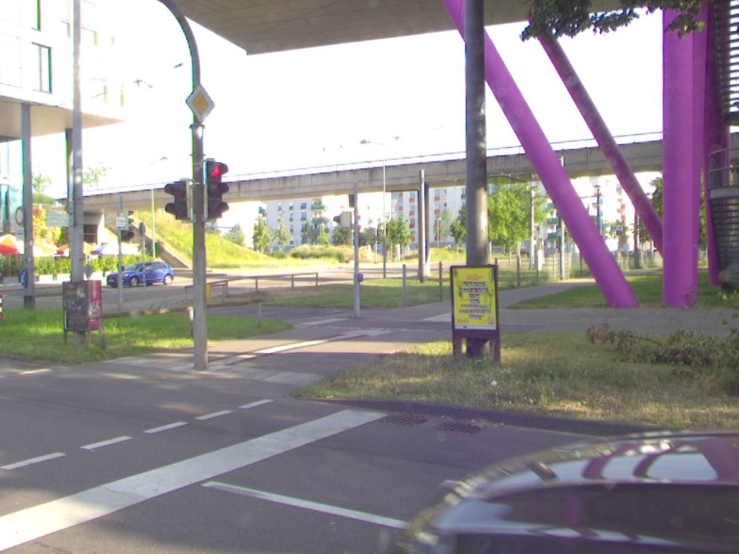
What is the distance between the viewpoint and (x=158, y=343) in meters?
12.9

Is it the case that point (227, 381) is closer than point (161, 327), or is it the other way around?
point (227, 381)

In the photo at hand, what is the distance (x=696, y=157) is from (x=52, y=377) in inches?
687

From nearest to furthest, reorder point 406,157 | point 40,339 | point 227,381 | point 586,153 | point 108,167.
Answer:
point 227,381, point 40,339, point 586,153, point 406,157, point 108,167

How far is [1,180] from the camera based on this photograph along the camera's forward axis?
5143cm

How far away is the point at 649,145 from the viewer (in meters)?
38.0

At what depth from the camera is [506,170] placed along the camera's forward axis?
1648 inches

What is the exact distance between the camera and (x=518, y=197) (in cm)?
6229

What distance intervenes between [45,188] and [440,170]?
53.8 meters

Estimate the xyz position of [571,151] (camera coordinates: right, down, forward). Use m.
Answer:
(11.54, -6.88, 40.13)

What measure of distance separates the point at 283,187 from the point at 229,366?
41.2 metres

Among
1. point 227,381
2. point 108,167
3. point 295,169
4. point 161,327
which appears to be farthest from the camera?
point 108,167

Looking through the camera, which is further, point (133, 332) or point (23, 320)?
point (23, 320)

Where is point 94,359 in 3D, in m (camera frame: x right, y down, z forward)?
(-4.43, 1.28, 11.16)

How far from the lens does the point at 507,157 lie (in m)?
41.9

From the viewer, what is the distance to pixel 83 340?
40.7 ft

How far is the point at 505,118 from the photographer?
20.1 metres

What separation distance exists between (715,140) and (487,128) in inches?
773

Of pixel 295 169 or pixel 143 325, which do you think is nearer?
pixel 143 325

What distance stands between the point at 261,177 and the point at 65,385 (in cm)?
4343

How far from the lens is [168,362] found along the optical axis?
35.4 feet

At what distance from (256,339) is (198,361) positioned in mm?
3427

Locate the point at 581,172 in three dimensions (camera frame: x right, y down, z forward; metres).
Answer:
(12.18, -5.77, 40.41)
